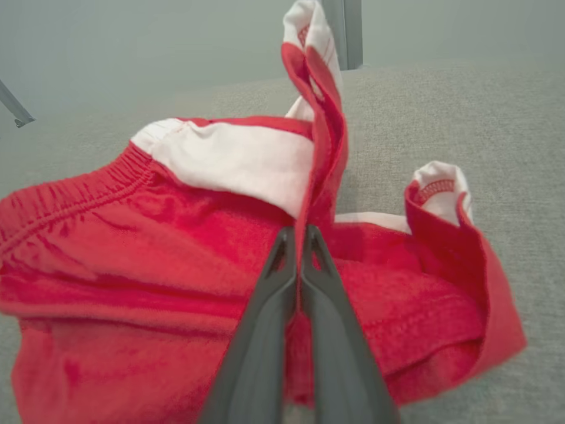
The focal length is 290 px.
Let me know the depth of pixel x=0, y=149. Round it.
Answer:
41 centimetres
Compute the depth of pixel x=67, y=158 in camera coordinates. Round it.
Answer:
31 centimetres
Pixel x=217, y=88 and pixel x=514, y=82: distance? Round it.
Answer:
30 centimetres
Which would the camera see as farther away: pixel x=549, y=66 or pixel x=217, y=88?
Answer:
pixel x=217, y=88
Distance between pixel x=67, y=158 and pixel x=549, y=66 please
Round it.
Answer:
47 centimetres
